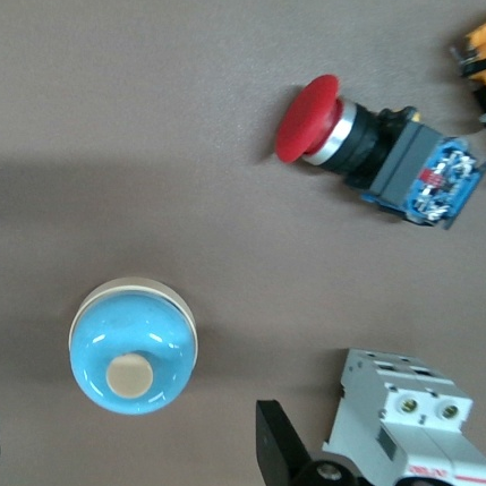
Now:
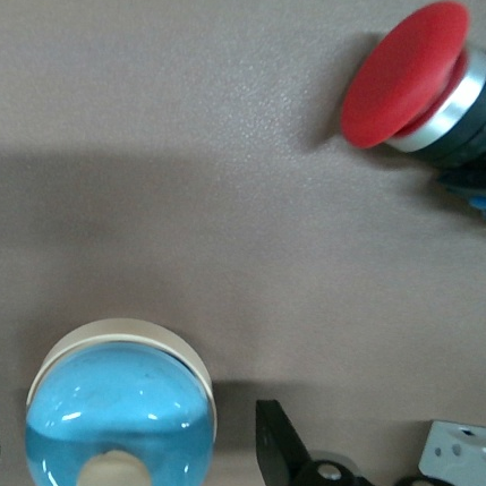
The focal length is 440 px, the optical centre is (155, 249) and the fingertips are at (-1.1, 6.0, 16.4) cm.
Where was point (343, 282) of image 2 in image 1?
[284, 252]
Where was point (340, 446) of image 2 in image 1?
[286, 368]
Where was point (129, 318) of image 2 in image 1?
[138, 277]
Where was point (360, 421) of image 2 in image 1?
[299, 350]
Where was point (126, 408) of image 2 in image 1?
[137, 330]
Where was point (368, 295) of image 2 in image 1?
[301, 260]
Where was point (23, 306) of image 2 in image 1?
[65, 268]
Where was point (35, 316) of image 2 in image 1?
[73, 275]
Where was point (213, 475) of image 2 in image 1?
[189, 388]
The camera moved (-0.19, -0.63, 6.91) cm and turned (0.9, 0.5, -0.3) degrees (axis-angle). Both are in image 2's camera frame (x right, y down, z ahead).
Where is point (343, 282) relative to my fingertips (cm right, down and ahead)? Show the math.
Match in image 1: (284, 252)
Lens distortion: small
Without the rotation = (284, 252) rotated by (-0.9, -0.5, 0.3) degrees = (280, 260)
Disparity in x = 280 - 343 = -63 px
Pixels from centre = 280 - 155 = 125 px
Depth = (focal length × move right - pixels from centre × move ahead) / disparity = (440 × (-0.19) - 125 × 6.91) / (-63) = (-83.6 - 863.75) / (-63) = -947.35 / (-63) = 15.0 cm
Right of the camera = (x - centre x) × depth / focal length = (343 - 155) × 15.0 / 440 = 6.4 cm
Down from the camera = (y - centre y) × depth / focal length = (282 - 249) × 15.0 / 440 = 1.1 cm
From the fingertips = (right, down, depth) - fingertips = (6.4, 1.1, 15.0) - (-1.1, 6.0, 16.4) = (7.5, -4.9, -1.4) cm
Between the fingers? no
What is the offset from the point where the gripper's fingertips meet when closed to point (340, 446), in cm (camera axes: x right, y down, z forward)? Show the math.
Match in image 1: (286, 368)
Lens distortion: small
Without the rotation = (286, 368) rotated by (-0.9, -0.5, 0.3) degrees = (282, 376)
Disparity in y = 376 - 446 = -70 px
Pixels from centre = 376 - 249 = 127 px
Depth = (focal length × move down - pixels from centre × move ahead) / disparity = (440 × (-0.63) - 127 × 6.91) / (-70) = (-277.2 - 877.57) / (-70) = -1154.77 / (-70) = 16.5 cm
Right of the camera = (x - centre x) × depth / focal length = (340 - 155) × 16.5 / 440 = 6.9 cm
Down from the camera = (y - centre y) × depth / focal length = (446 - 249) × 16.5 / 440 = 7.4 cm
From the fingertips = (right, down, depth) - fingertips = (6.9, 7.4, 16.5) - (-1.1, 6.0, 16.4) = (8.0, 1.4, 0.1) cm
Between the fingers? no
